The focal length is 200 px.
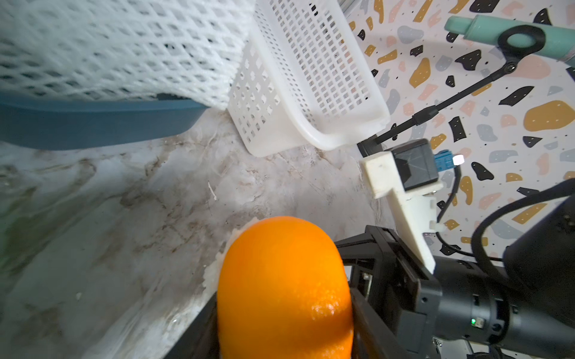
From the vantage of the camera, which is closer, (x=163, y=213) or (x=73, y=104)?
(x=73, y=104)

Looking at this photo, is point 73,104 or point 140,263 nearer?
point 73,104

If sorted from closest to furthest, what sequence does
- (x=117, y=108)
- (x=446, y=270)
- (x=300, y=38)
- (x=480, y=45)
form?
(x=117, y=108)
(x=446, y=270)
(x=300, y=38)
(x=480, y=45)

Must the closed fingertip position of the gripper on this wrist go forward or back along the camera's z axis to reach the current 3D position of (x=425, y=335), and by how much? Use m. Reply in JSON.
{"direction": "forward", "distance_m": 0.028}

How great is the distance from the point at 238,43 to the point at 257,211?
0.146 metres

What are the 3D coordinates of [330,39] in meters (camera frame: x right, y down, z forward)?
(0.075, -0.223, 0.325)

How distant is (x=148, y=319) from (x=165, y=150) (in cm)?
12.1

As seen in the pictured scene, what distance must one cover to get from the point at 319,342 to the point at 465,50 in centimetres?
63.5

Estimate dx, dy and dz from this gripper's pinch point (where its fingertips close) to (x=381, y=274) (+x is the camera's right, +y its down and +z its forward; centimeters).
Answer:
(7.2, 1.1, 5.5)

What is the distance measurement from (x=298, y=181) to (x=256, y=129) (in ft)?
0.361

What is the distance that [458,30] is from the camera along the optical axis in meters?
0.337

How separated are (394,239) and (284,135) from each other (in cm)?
13.1

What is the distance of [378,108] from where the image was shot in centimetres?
31.1

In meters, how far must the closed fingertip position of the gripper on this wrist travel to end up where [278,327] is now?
0.028

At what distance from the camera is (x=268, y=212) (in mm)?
231

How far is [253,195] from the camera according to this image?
22.4 cm

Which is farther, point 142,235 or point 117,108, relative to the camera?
point 142,235

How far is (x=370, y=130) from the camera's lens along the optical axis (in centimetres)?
23.7

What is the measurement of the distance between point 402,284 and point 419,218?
0.046m

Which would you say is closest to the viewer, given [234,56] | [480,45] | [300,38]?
[234,56]

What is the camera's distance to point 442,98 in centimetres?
48.6

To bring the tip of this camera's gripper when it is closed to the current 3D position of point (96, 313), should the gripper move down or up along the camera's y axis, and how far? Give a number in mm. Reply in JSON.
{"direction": "down", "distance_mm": 21}

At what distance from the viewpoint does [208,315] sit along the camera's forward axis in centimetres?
7.8

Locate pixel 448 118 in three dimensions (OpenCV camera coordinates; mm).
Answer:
(393, -152, 482)

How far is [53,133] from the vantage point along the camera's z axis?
104 mm

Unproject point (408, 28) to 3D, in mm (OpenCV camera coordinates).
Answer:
(307, -365, 497)

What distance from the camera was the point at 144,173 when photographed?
161 mm
